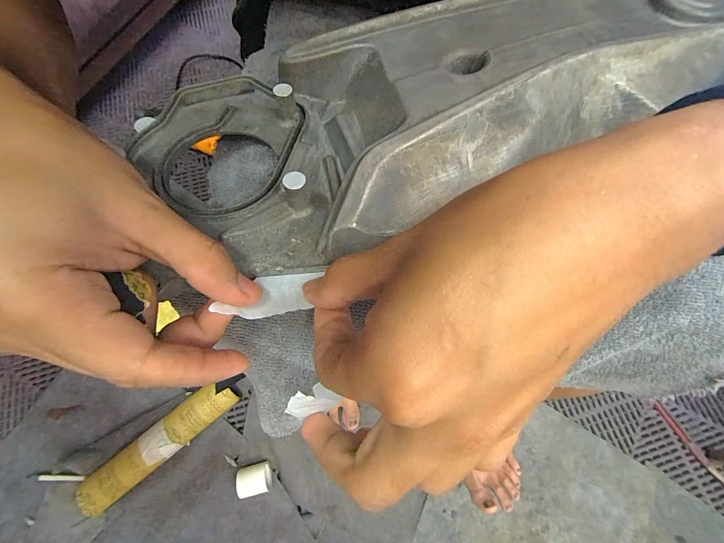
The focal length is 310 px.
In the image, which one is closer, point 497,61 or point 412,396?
point 412,396

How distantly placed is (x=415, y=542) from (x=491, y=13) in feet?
2.387

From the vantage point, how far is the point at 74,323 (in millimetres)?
95

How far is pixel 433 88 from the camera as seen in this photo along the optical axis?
6.37 inches

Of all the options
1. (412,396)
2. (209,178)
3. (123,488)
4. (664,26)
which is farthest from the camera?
(123,488)

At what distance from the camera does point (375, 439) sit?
0.366 feet

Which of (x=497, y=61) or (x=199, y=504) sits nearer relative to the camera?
(x=497, y=61)

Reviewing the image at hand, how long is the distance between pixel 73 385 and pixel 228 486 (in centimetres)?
38.5

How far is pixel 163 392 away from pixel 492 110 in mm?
730

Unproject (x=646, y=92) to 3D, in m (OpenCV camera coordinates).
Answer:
(0.136, -0.085, 0.146)

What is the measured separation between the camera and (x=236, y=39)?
0.926 m

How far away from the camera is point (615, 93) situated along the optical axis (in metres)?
0.150

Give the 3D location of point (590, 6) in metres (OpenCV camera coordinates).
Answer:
(0.126, -0.146, 0.169)

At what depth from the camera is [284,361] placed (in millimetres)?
173

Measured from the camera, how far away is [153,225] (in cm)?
12.2

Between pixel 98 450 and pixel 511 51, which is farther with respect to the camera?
pixel 98 450

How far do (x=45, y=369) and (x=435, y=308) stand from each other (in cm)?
90.0

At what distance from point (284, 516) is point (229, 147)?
0.625 metres

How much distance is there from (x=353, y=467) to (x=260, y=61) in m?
0.302

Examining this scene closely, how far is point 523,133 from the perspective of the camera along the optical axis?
15.5 centimetres

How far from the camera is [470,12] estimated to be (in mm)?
179

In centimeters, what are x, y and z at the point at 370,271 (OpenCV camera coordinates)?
(0.3, 0.0, 11.4)

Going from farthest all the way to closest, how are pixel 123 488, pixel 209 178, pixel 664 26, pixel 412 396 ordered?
pixel 123 488
pixel 209 178
pixel 664 26
pixel 412 396
